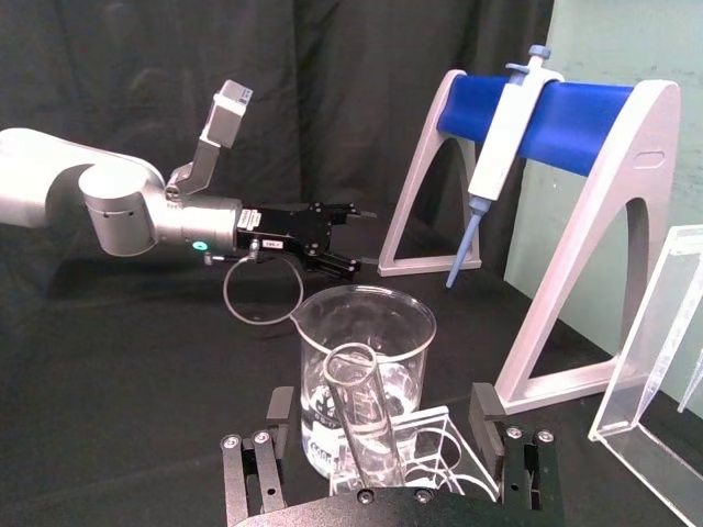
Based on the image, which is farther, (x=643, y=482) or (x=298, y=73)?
(x=298, y=73)

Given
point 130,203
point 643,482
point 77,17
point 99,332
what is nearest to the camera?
point 643,482

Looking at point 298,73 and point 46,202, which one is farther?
point 298,73

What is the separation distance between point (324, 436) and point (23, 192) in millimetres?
365

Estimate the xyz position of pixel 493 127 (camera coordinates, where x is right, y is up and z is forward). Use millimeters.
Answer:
(132, 126, 397)

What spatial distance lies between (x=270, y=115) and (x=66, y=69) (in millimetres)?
335

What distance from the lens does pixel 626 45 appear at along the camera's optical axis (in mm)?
706

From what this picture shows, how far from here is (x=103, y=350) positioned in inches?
17.02

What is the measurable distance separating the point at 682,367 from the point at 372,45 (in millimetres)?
753

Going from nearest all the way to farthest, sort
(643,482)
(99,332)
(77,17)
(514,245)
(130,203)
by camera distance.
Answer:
(643,482)
(130,203)
(99,332)
(77,17)
(514,245)

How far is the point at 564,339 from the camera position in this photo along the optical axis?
502 millimetres

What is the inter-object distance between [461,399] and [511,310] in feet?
0.618

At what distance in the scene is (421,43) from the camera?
0.821 meters

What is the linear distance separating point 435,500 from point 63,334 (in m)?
0.477

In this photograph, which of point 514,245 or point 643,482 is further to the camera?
point 514,245

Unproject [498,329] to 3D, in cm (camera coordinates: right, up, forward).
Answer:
(17.8, -7.9, 52.1)

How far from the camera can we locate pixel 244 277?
0.587 meters

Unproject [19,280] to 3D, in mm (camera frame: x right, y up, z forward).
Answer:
(-611, -30, 790)

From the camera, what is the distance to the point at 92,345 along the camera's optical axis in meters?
0.439

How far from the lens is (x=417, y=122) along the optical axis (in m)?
0.890

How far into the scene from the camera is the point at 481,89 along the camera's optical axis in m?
0.475

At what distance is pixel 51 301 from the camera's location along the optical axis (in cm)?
50.8

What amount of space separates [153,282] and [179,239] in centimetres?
16.0
